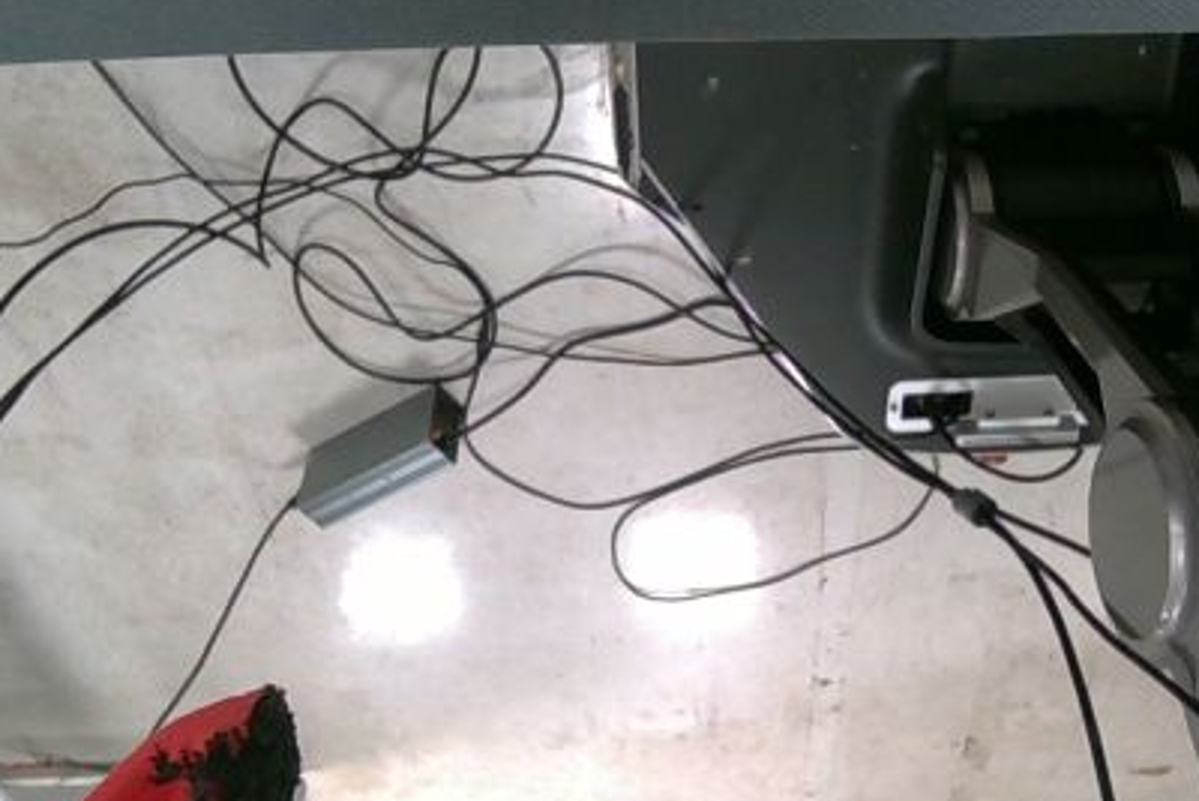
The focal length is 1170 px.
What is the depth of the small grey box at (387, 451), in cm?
142.7
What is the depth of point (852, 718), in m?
1.908
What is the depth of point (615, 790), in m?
2.054
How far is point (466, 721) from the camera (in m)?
1.883
